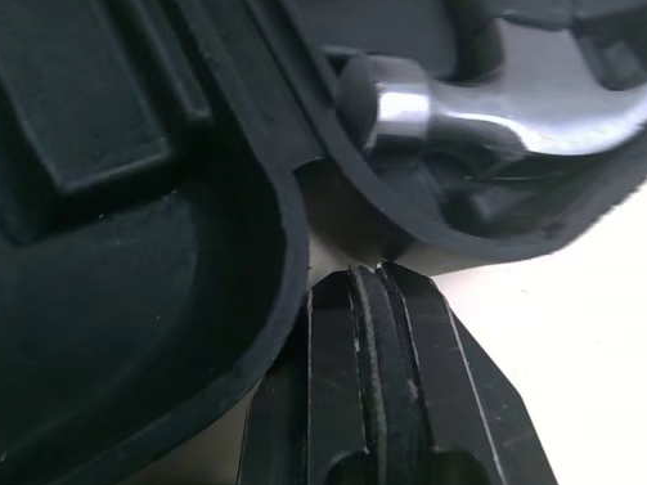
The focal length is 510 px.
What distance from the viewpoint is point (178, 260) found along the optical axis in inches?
3.73

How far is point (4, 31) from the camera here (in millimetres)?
85

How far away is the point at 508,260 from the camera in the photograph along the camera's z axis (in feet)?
0.295

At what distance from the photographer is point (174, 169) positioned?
0.092 meters

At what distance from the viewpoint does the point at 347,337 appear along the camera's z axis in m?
0.069

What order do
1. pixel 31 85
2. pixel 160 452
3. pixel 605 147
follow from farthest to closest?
pixel 605 147, pixel 31 85, pixel 160 452

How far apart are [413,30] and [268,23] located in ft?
0.134

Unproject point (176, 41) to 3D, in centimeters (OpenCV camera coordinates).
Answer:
(-2.6, -3.6, 8.9)

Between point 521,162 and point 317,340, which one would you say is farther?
point 521,162

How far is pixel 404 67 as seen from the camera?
93 millimetres

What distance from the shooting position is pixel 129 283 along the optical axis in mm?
90

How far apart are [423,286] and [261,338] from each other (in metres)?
0.028

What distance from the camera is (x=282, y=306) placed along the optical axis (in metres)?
0.070

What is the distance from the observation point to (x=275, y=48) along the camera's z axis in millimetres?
88

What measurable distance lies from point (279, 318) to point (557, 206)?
2.70 inches

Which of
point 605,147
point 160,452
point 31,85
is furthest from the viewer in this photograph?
point 605,147

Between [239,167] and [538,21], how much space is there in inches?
3.26

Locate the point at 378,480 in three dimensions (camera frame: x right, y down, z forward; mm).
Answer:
(6, 27, 58)

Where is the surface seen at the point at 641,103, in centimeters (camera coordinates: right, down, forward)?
(7.7, -3.3, 11.7)

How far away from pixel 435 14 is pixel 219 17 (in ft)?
0.184

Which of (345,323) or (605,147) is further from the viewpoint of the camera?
(605,147)

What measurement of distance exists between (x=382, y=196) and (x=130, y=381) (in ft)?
0.169
